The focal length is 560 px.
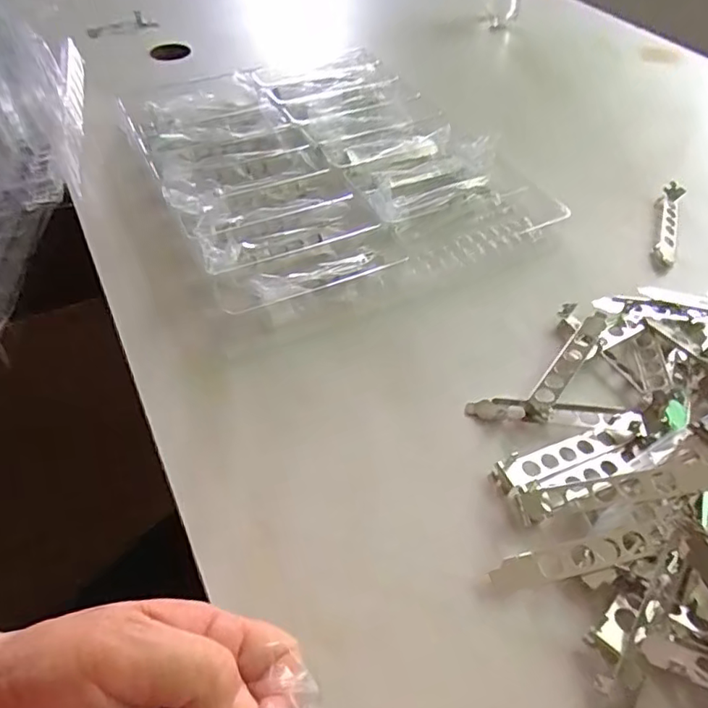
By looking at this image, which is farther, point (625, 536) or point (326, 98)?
point (326, 98)

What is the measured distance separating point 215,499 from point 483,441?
0.617 feet

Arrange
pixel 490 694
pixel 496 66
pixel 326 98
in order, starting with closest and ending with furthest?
1. pixel 490 694
2. pixel 326 98
3. pixel 496 66

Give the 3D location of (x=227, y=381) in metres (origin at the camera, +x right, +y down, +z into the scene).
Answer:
(-0.096, 0.021, 0.427)

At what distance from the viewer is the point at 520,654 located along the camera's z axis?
1.000 ft

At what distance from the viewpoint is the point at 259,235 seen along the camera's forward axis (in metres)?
0.497

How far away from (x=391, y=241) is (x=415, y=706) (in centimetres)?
35.9

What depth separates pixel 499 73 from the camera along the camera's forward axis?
87.7 cm

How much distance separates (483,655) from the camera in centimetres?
30.5

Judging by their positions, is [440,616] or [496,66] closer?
[440,616]

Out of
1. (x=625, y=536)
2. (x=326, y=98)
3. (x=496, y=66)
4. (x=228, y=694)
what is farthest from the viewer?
(x=496, y=66)

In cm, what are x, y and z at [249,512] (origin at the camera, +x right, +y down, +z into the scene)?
(-6.8, 10.3, 36.3)

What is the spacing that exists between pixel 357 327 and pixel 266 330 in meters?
0.074

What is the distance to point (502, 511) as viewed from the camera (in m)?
0.360

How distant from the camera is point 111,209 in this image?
613 millimetres

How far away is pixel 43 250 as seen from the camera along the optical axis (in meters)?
0.599

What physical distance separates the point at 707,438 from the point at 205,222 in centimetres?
41.4

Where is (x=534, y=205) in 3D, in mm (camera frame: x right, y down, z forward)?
(184, -151, 570)

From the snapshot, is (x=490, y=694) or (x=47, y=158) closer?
(x=490, y=694)

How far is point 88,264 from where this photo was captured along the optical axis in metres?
0.591

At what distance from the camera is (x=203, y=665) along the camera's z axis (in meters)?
0.210

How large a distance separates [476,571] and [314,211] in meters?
0.335

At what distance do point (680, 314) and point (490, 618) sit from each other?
0.295 meters
